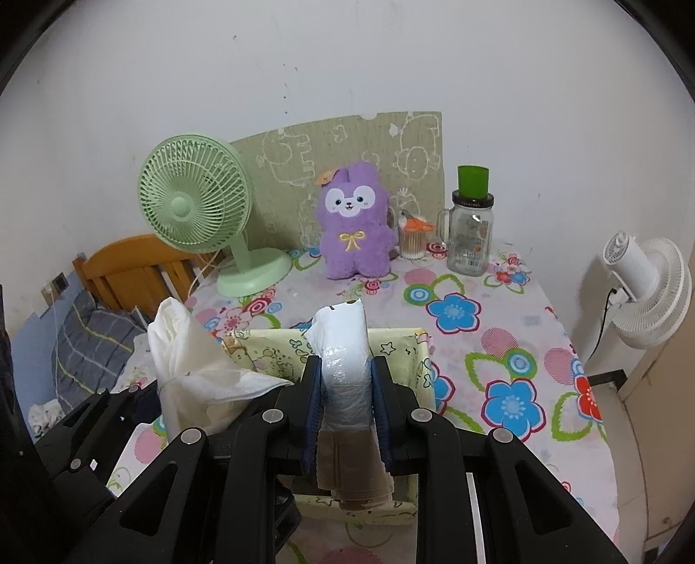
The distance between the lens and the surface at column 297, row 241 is 0.624 m.
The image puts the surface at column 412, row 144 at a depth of 0.452 m.
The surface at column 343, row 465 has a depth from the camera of 0.096 m.
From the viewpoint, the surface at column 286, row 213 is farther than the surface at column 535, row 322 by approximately 0.258 m.
